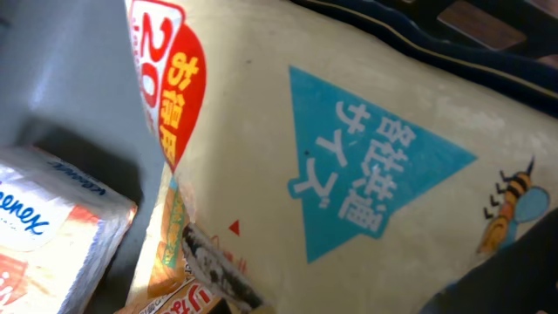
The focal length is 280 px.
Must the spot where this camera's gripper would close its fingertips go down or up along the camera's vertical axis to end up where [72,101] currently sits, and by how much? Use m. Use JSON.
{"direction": "up", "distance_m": 0.056}

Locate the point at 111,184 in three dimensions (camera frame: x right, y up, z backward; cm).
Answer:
(-7.2, -1.1, -11.9)

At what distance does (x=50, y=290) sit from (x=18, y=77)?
0.265ft

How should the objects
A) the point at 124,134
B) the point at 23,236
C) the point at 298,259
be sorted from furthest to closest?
the point at 124,134 > the point at 23,236 > the point at 298,259

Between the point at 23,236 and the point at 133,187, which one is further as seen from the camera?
the point at 133,187

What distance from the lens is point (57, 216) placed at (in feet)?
0.318

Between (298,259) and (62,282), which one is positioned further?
(62,282)

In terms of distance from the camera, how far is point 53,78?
110 millimetres

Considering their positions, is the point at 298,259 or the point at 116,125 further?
the point at 116,125

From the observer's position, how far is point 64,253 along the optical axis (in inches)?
3.78

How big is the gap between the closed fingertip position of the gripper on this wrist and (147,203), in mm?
64

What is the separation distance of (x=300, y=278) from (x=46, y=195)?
0.308 ft

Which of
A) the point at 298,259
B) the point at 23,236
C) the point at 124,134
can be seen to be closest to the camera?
the point at 298,259

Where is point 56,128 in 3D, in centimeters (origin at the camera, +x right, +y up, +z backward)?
(-9.1, 1.2, -11.4)

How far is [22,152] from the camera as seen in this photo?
0.359ft

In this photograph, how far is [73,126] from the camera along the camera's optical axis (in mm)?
114

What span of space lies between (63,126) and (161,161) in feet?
0.135

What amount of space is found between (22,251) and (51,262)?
0.010m

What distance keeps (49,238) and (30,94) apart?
58mm

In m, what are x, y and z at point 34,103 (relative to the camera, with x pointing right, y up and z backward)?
(-0.098, 0.022, -0.112)

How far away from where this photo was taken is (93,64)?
11.0 cm

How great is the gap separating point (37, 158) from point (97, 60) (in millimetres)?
45

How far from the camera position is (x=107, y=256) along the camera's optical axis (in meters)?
0.118

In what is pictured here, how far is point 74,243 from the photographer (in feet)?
0.318

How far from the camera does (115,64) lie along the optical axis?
111 mm

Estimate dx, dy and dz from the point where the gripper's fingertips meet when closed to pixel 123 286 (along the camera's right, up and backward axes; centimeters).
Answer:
(-7.1, -2.5, -3.3)

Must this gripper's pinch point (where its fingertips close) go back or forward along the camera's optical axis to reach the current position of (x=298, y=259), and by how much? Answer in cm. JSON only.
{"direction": "back", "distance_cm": 3.2}
